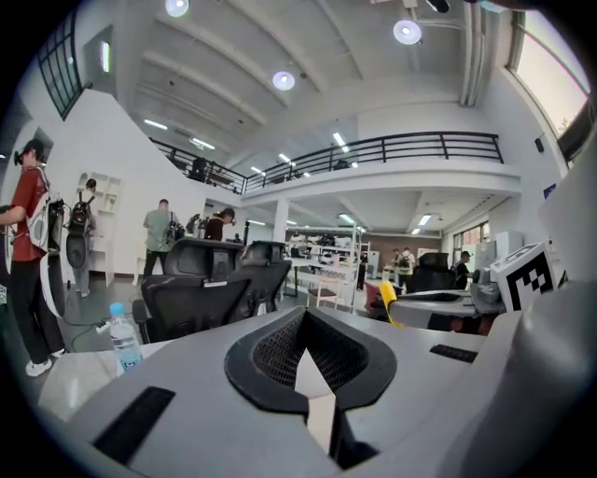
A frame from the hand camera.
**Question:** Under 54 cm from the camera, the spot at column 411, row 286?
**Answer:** no

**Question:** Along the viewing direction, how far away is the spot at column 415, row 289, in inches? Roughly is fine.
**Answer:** ~47 in

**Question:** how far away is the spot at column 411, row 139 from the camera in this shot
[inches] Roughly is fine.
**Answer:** ~86 in

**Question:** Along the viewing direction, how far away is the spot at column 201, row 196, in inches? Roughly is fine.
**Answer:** ~115 in

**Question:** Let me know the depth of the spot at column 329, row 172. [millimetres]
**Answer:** ~2906 mm

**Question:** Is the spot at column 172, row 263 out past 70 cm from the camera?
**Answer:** no

